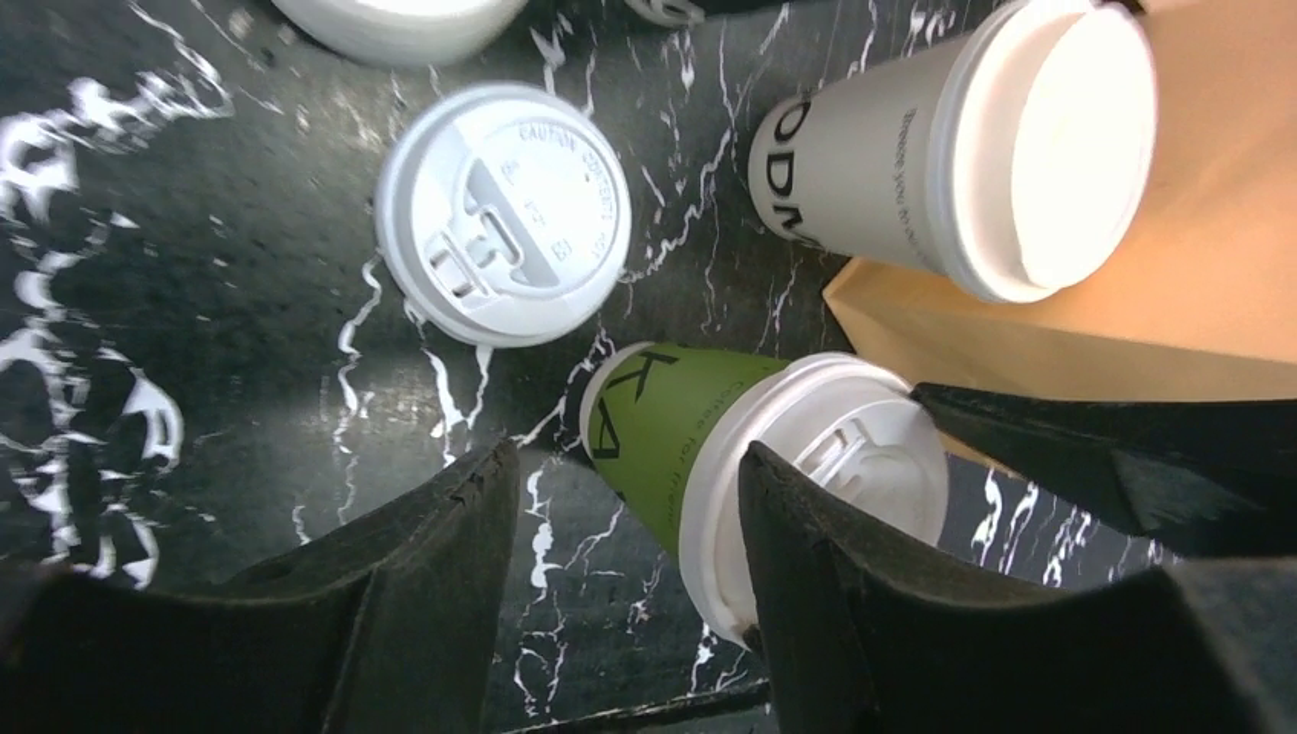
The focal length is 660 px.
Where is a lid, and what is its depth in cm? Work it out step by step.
Location: (511, 240)
Endpoints: (447, 100), (564, 334)
Size in pixels = √((564 − 447)² + (334 − 100)²) = 262 px
True size ≈ 8.4 cm
Depth = focal length × true size ÷ size in pixels = 660 × 8.4 ÷ 262 = 21.2 cm
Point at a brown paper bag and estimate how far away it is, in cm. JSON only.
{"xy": [1173, 329], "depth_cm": 19.6}
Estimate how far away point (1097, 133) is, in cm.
19.4
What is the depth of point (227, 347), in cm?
20.2
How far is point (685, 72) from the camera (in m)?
0.256
